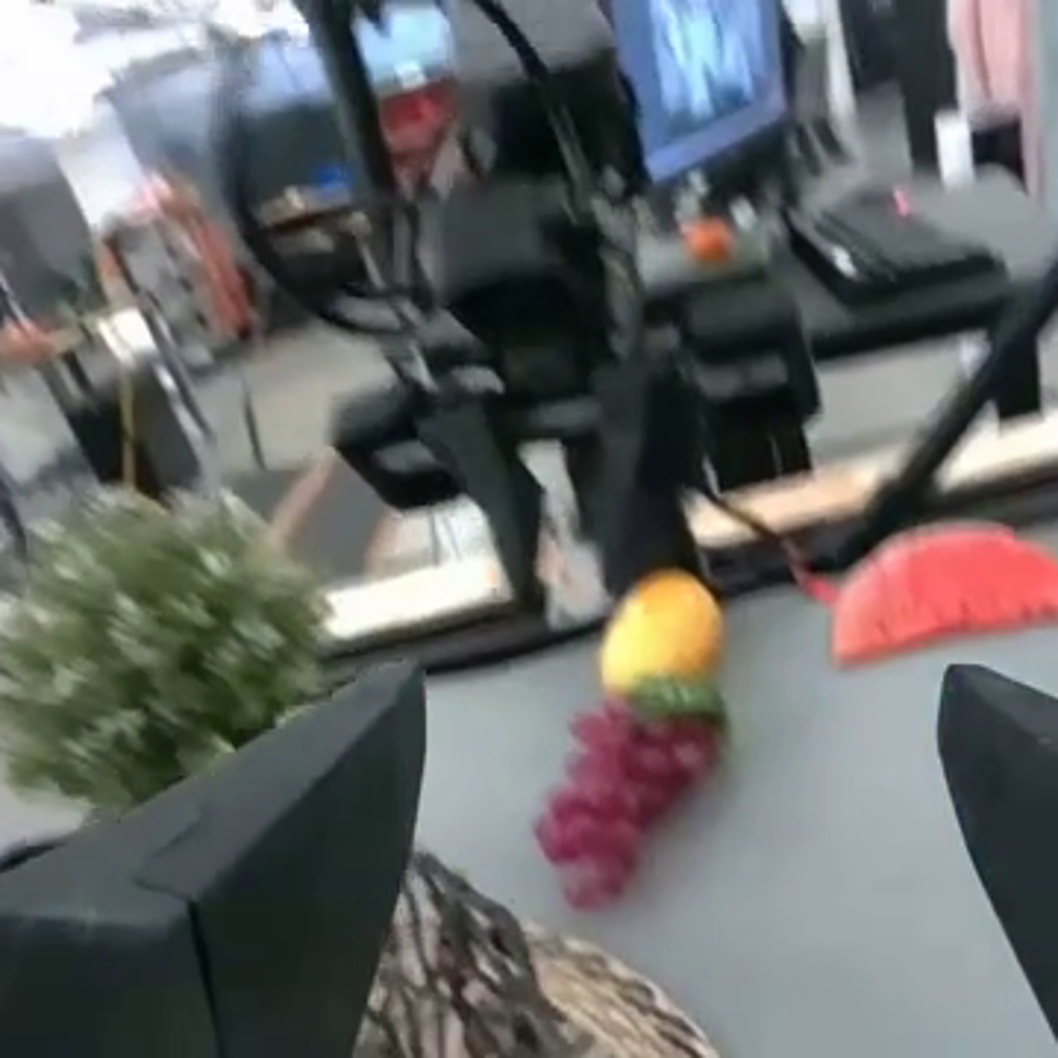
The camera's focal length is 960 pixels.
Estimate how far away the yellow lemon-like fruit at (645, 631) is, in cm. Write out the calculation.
True size ≈ 7.5 cm
Endpoints: (603, 640), (721, 615)
Size in pixels = √((721 − 603)² + (640 − 615)²) = 121 px
Depth = focal length × true size ÷ size in pixels = 960 × 7.5 ÷ 121 = 59.5 cm
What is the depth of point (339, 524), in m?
3.265
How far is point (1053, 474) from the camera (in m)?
0.661
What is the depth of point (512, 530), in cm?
36.1
